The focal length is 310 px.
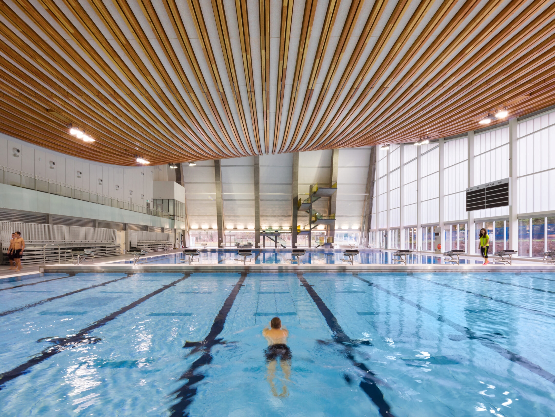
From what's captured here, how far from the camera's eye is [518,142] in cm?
1310

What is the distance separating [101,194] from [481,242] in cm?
1800

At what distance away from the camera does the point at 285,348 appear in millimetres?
3929

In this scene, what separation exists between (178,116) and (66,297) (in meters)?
4.94

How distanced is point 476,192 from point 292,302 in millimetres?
12174

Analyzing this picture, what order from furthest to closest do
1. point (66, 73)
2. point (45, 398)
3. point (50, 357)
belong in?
1. point (66, 73)
2. point (50, 357)
3. point (45, 398)

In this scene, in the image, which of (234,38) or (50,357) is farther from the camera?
(234,38)

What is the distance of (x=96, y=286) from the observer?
308 inches

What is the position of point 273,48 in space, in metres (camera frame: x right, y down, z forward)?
(-0.06, -2.70, 5.30)

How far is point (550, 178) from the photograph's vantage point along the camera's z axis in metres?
11.7

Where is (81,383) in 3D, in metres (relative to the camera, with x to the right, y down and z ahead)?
(-1.91, 1.70, 3.08)

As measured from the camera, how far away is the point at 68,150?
11.7m

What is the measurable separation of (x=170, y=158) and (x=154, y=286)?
760cm

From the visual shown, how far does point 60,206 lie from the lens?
13.2m

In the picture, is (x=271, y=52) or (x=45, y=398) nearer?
(x=45, y=398)

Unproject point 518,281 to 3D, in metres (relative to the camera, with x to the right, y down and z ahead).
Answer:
(6.46, 1.96, 8.37)

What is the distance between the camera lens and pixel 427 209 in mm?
19555

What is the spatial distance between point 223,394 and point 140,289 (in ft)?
17.0

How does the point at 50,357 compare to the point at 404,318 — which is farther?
the point at 404,318

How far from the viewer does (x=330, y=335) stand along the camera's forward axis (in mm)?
4481

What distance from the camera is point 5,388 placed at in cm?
298

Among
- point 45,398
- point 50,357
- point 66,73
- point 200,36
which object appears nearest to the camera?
point 45,398

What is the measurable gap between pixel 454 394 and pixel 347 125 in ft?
26.8
